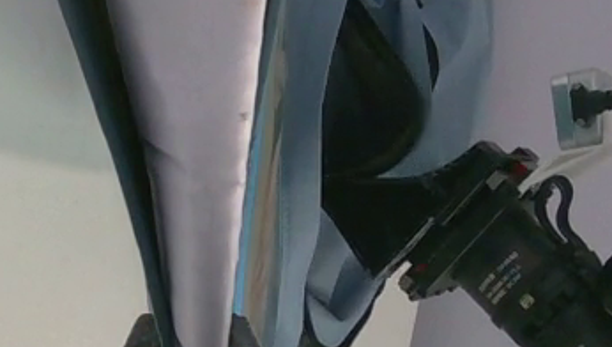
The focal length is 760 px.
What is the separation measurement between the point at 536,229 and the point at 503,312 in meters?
0.05

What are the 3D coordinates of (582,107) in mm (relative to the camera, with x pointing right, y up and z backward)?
(141, 33, -420)

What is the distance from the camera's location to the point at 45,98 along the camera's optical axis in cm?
35.0

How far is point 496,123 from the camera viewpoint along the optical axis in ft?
3.19

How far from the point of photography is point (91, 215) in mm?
387

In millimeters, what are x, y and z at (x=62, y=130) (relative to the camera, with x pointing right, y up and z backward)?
(-119, 21, -363)

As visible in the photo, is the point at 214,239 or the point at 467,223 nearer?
the point at 214,239

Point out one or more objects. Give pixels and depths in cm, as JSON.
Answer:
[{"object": "book", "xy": [186, 77], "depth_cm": 8.2}]

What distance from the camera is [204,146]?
0.09 meters

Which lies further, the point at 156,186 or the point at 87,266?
the point at 87,266

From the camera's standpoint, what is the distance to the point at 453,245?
430 millimetres

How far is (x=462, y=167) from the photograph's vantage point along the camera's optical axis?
1.417ft

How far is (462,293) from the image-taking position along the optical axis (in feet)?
3.16

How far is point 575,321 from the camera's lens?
0.41 m

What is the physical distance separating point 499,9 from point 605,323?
654mm

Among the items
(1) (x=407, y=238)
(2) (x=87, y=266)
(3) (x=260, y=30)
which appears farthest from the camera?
(1) (x=407, y=238)

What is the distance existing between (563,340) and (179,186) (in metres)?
0.36

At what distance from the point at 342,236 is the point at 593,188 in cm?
51.1
